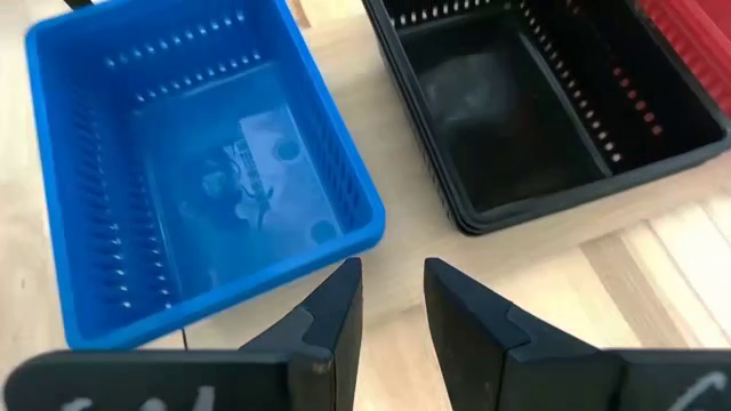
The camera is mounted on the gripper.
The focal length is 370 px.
> What depth would a depth sensor at the camera report for the spot at pixel (699, 61)? (in inches)
approx. 6.9 inches
> is the spot at pixel (628, 327) closer than 20 inches to the camera
Answer yes or no.
yes
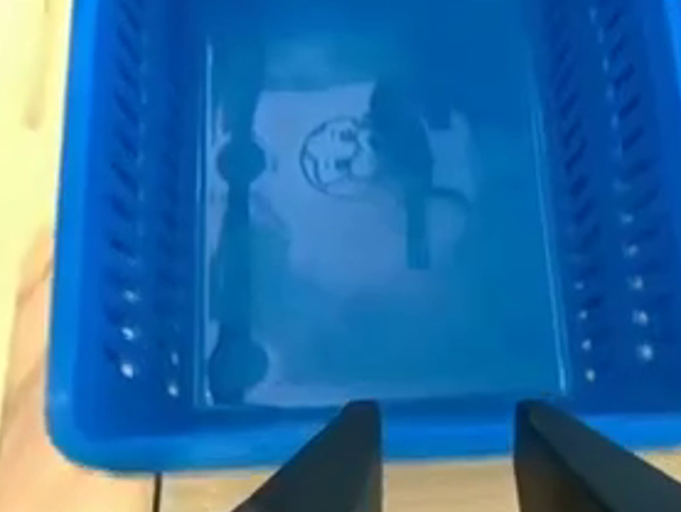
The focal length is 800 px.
> What depth would a depth sensor at the camera report for the spot at pixel (667, 461)? (in inches)
approx. 7.7 inches
> is the spot at pixel (72, 331) closer than 9 inches to the camera
Answer yes or no.
yes
